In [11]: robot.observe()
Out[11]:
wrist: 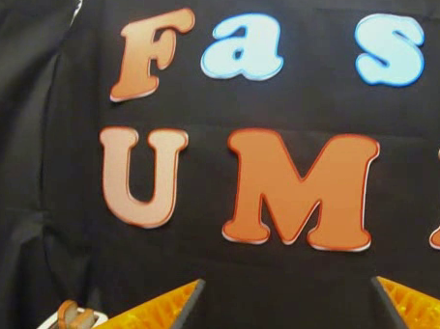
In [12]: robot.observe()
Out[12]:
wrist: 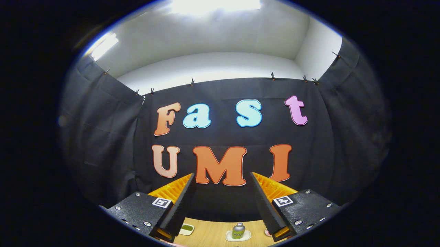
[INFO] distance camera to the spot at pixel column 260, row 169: 63.4 cm
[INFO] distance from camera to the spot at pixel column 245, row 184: 61.8 cm
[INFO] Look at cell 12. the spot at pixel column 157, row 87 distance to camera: 125.4 cm
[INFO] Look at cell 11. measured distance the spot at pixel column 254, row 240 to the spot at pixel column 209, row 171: 22.5 cm
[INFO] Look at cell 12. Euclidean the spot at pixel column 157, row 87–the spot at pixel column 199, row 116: 99.1 cm
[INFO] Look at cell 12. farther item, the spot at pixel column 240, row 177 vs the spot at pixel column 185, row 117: the spot at pixel column 185, row 117
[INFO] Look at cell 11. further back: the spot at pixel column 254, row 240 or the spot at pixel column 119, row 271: the spot at pixel column 119, row 271
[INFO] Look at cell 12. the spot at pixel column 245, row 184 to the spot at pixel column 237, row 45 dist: 220.7 cm
